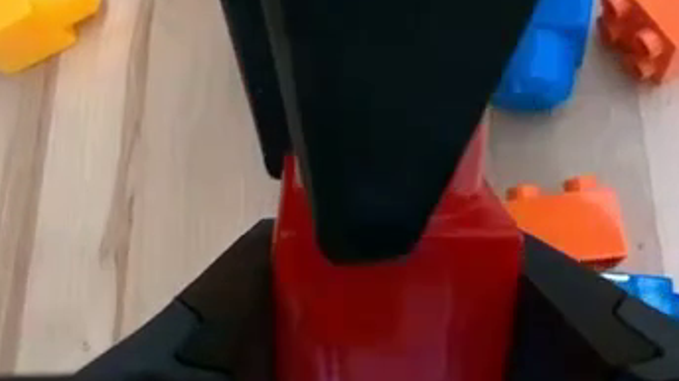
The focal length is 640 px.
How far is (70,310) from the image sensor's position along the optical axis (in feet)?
0.82

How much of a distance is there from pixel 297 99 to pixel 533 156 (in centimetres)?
17.0

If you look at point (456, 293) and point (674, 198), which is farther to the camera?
point (674, 198)

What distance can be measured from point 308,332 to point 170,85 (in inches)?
7.91

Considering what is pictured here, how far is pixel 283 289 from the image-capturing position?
0.08m

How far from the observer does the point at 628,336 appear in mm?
69

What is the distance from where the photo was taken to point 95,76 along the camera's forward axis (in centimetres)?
27.6

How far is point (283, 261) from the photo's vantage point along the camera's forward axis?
0.273 ft

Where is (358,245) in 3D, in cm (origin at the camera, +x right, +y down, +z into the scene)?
(0.2, 0.6, 7.8)

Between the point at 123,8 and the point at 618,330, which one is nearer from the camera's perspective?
the point at 618,330

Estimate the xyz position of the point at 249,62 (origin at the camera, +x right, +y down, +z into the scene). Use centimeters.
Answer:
(-1.5, -2.1, 10.2)

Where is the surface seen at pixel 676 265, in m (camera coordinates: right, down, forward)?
(0.100, 0.022, 0.197)

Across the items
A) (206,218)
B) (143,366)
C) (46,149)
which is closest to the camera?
(143,366)

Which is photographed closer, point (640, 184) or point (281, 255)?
point (281, 255)

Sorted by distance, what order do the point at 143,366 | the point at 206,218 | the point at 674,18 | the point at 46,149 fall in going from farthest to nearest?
the point at 46,149, the point at 206,218, the point at 674,18, the point at 143,366

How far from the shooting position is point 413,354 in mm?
86

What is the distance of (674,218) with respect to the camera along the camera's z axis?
0.655ft

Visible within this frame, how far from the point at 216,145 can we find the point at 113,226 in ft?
0.17

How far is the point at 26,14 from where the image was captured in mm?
257

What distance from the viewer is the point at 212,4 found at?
10.55 inches

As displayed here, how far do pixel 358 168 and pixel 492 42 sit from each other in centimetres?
2.0

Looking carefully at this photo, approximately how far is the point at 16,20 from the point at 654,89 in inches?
9.69

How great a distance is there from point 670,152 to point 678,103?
0.02 meters
